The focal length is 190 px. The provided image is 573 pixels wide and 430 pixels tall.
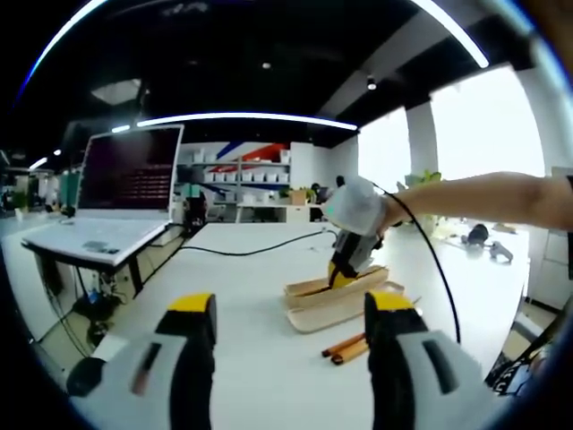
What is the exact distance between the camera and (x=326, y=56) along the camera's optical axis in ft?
6.451

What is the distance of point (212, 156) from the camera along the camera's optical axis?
15.274 feet

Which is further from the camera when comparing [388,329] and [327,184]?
[327,184]

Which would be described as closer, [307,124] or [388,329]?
[388,329]

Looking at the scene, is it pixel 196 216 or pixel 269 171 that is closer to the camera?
pixel 196 216

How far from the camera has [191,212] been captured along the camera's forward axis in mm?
3531

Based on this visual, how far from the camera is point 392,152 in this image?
3102 mm

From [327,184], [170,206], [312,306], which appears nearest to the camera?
[312,306]

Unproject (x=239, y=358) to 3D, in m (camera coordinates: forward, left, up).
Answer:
(0.158, 0.059, -0.165)

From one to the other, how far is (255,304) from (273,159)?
5062 mm

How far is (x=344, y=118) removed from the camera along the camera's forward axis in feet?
13.322

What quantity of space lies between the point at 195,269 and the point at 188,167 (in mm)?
3520

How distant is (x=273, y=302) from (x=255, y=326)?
2.88 inches

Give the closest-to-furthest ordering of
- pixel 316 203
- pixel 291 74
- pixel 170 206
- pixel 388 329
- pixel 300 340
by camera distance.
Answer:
pixel 388 329
pixel 300 340
pixel 170 206
pixel 291 74
pixel 316 203

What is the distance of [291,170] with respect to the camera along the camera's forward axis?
508.8cm

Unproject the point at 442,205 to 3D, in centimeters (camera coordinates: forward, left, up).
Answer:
(19.7, -20.9, 0.9)

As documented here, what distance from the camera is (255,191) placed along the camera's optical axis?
16.083ft

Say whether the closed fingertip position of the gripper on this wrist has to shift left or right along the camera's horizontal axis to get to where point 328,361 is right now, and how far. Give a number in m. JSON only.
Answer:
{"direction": "right", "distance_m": 0.043}

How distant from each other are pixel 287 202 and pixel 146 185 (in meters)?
2.870

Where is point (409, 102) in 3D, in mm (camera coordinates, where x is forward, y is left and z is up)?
(2318, -2010, 1874)

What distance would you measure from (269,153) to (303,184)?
127.9cm

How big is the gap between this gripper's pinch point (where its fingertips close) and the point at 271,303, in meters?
0.197

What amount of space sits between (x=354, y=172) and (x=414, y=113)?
2.261 metres

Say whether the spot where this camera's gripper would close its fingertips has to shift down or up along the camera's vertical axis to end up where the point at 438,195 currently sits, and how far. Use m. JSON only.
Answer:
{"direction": "up", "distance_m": 0.073}

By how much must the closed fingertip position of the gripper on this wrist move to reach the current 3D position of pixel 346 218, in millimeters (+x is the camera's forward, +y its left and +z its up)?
(107, -71, 43)

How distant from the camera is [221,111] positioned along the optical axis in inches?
129.23

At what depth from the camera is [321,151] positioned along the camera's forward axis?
5296mm
